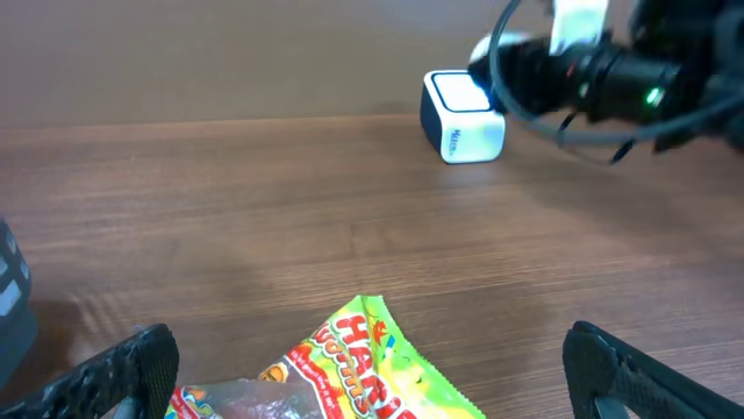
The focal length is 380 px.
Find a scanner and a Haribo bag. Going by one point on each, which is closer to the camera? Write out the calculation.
Scanner: at (462, 116), depth ≈ 47.8 cm
Haribo bag: at (362, 361), depth ≈ 23.3 cm
Depths: 23.3 < 47.8
Closer to the camera: Haribo bag
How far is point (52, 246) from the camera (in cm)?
34.5
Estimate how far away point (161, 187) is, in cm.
42.9
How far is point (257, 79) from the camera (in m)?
0.558
